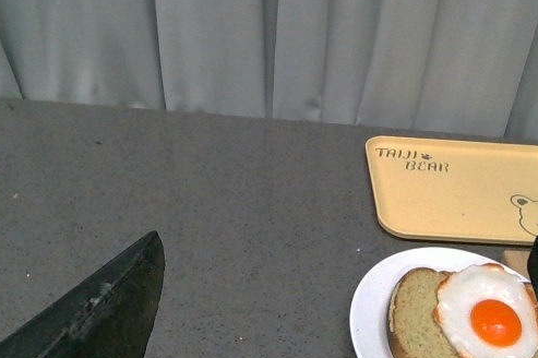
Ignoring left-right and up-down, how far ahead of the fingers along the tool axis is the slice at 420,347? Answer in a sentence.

Measured along the approach axis, the fingertips are short of the slice at 420,347 by 14.8cm.

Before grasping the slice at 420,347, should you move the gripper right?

Yes

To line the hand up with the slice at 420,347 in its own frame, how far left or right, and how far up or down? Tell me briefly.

Go 8.4cm to the right and 22.9cm down.

